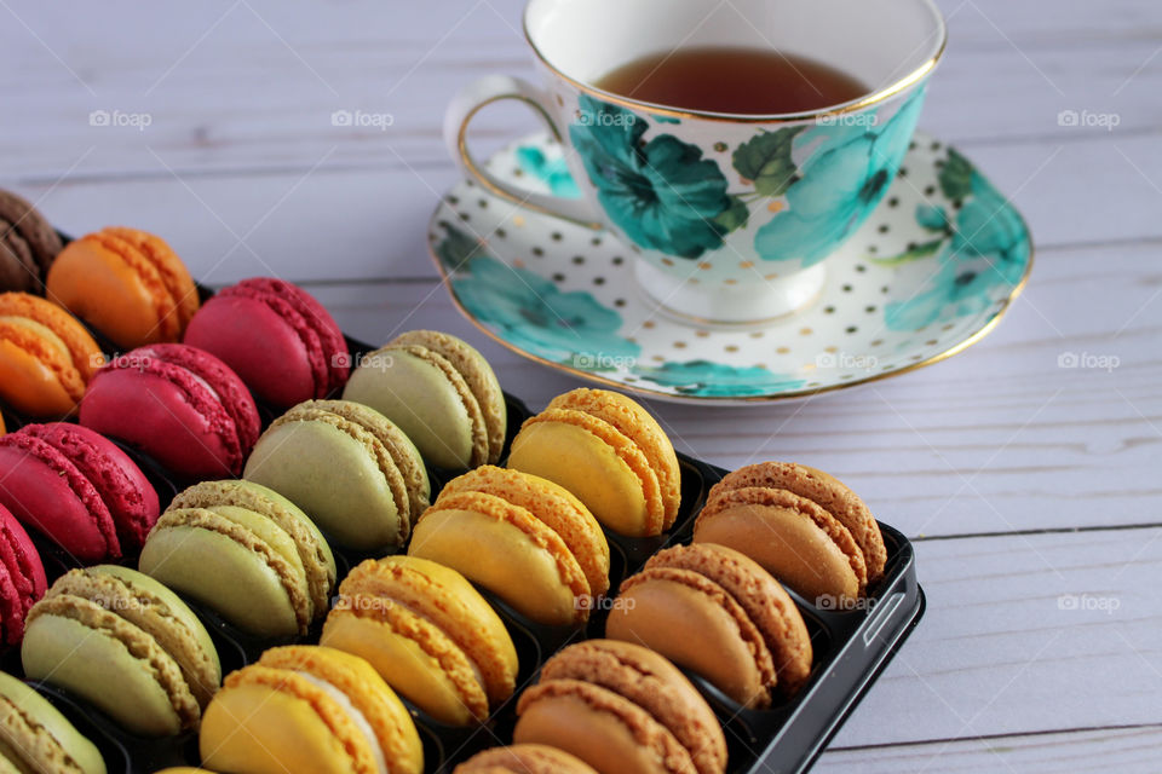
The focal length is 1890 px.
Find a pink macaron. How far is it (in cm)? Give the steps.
Position in the image: (174, 409)
Opposite edges: (92, 380), (257, 438)
Apparent size = √((257 − 92)² + (438 − 380)²) = 175 px
True size ≈ 3.8 cm
Depth = focal length × true size / apparent size = 1890 × 3.8 / 175 = 41.0 cm
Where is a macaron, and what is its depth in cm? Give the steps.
Position in the image: (717, 621)
Opposite edges: (625, 579), (809, 669)
Apparent size = √((809 − 625)² + (669 − 579)²) = 205 px
True size ≈ 3.9 cm
Depth = focal length × true size / apparent size = 1890 × 3.9 / 205 = 36.0 cm
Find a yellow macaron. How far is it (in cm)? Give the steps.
Position in the image: (426, 636)
Opposite edges: (344, 581), (511, 694)
Apparent size = √((511 − 344)² + (694 − 581)²) = 202 px
True size ≈ 3.8 cm
Depth = focal length × true size / apparent size = 1890 × 3.8 / 202 = 35.6 cm
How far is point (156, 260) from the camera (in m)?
0.462
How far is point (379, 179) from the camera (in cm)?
56.7
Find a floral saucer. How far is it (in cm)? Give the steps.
Position in the image: (797, 356)
Opposite edges: (453, 288), (1024, 283)
Apparent size = √((1024 − 453)² + (288 − 283)²) = 571 px
True size ≈ 14.9 cm
Depth = focal length × true size / apparent size = 1890 × 14.9 / 571 = 49.3 cm
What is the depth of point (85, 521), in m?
0.390
